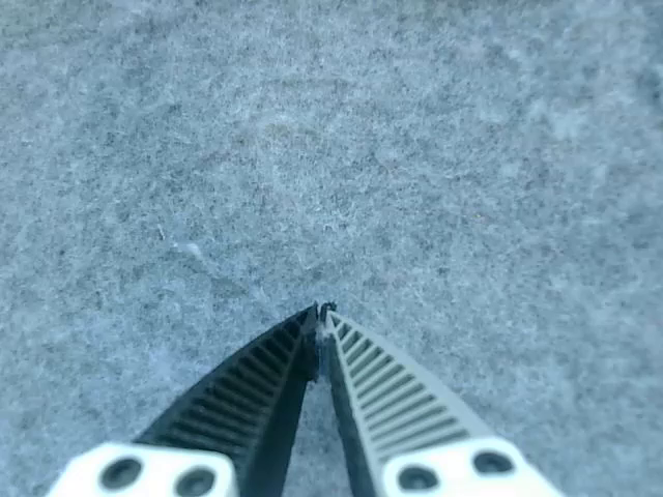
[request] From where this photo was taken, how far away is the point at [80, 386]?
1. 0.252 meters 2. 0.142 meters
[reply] 2.
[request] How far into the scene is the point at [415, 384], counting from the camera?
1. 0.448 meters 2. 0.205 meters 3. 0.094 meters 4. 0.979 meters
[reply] 3.
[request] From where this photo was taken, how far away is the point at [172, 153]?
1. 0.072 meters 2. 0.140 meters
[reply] 2.
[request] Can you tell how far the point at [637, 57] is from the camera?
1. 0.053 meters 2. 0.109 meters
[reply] 2.
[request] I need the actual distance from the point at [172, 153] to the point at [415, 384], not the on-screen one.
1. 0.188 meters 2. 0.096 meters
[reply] 2.
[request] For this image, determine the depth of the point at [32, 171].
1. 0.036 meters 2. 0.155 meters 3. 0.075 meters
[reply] 2.
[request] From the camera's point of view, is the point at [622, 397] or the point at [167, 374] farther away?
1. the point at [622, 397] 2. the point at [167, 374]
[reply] 2.
